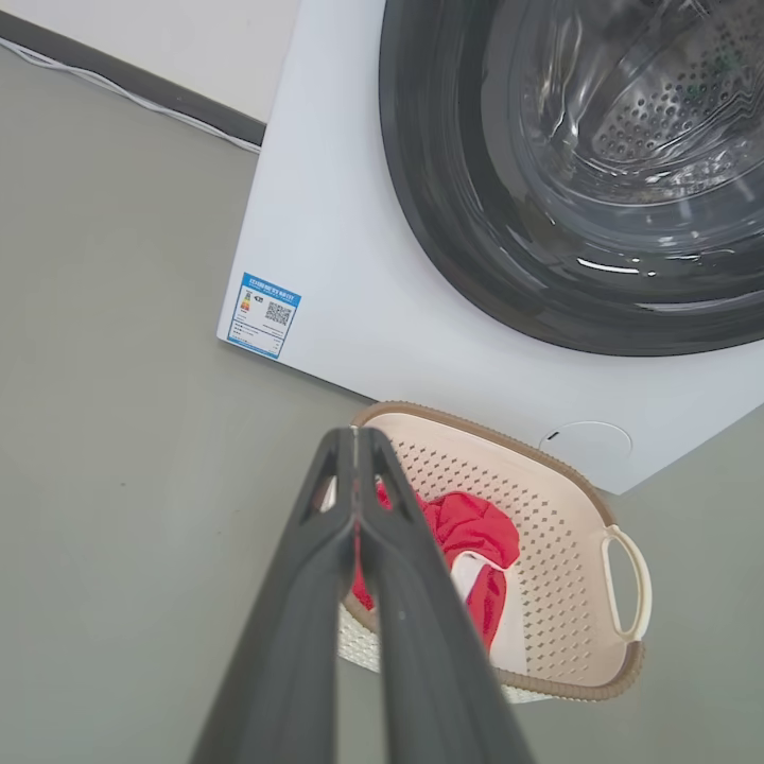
(1) In a mirrored copy of this image, which would be further left, the white washer located at column 344, row 306 or the handle?
Solution: the handle
(2) If your gaze crosses the photo side to side and lands on the white washer located at column 344, row 306 later than the handle, which edge is it heading toward, left or right?
Solution: left
